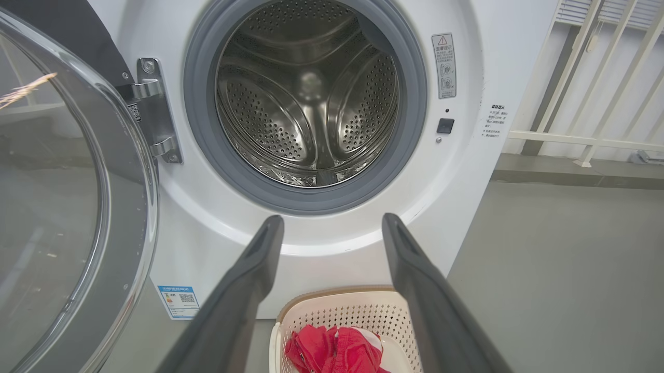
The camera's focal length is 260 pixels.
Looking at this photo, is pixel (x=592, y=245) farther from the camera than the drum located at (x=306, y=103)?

yep

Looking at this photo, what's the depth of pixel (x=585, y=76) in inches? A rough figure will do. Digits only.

48

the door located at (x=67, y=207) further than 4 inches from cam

yep

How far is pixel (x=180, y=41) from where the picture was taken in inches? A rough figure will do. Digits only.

12

